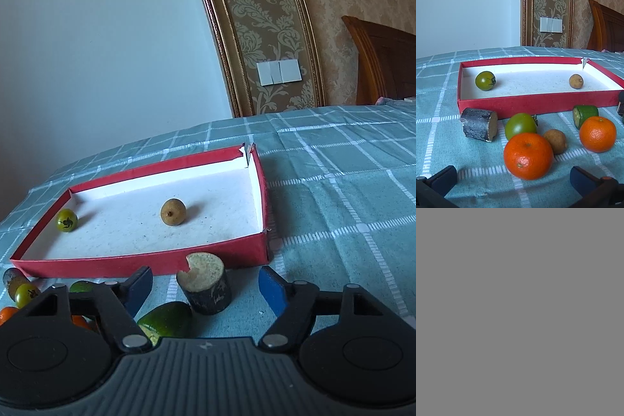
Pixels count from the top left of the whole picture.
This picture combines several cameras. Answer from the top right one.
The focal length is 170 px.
<question>How wide does the hand have to open to take the small green tomato seen at [485, 80]? Report lengths in inches. Digits only.</question>
<answer>1.4</answer>
<question>I'm curious how wide the sugarcane log seen at [479, 124] is. Report lengths in inches. Digits only.</question>
<answer>1.6</answer>
<question>Which one is closer up, the red tray seen at [537, 105] or the sugarcane log seen at [479, 124]?</question>
<answer>sugarcane log</answer>
